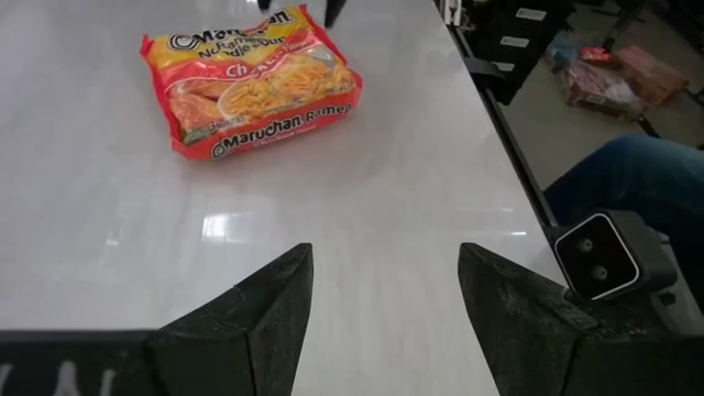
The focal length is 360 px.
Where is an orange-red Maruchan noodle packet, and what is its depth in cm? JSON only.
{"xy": [257, 84], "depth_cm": 23.3}
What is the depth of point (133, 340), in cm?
3.5
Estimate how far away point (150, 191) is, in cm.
21.3
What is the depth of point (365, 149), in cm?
26.0
